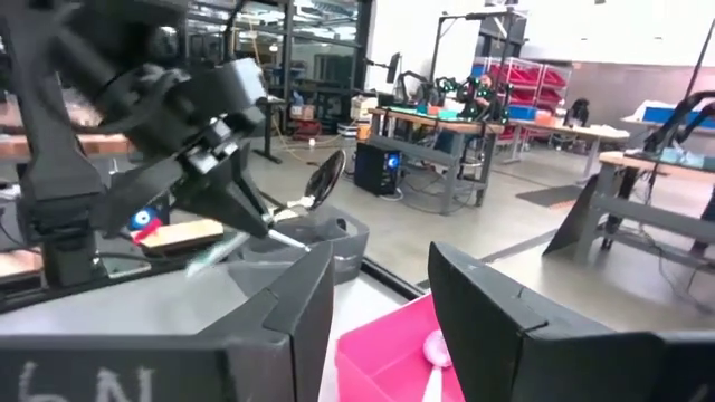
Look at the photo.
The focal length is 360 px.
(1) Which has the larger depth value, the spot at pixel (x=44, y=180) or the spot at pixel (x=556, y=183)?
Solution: spot at pixel (x=556, y=183)
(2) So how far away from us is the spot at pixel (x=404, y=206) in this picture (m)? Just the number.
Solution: 3.51
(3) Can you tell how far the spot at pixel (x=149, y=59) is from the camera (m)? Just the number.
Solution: 0.26
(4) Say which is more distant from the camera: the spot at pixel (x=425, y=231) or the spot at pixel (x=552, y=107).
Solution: spot at pixel (x=552, y=107)
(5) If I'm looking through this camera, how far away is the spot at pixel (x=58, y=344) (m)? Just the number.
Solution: 0.03
